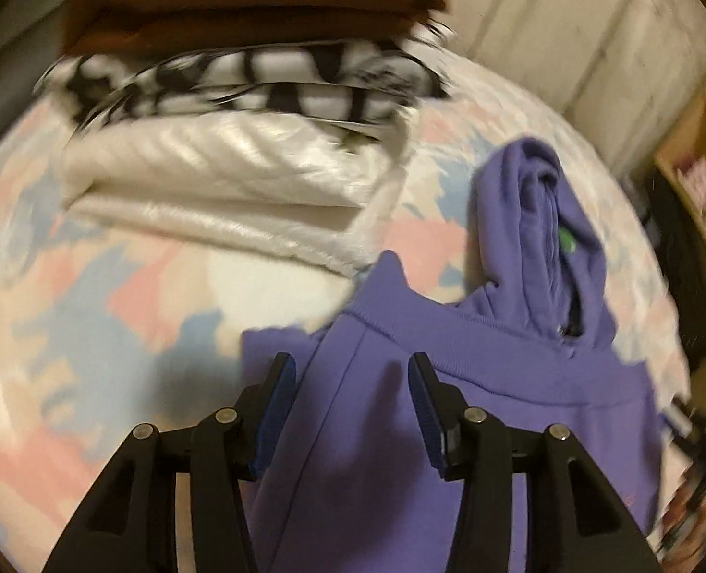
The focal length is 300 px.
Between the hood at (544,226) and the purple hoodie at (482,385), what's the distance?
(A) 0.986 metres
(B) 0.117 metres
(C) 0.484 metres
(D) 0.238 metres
(D) 0.238 metres
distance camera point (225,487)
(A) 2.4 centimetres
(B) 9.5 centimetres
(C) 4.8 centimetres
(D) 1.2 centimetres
(C) 4.8 centimetres
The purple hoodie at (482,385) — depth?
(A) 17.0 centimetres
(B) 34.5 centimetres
(A) 17.0 centimetres
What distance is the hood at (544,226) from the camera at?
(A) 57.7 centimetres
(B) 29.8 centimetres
(B) 29.8 centimetres
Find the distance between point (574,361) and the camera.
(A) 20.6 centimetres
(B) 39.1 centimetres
(A) 20.6 centimetres
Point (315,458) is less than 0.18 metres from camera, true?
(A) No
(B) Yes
(B) Yes
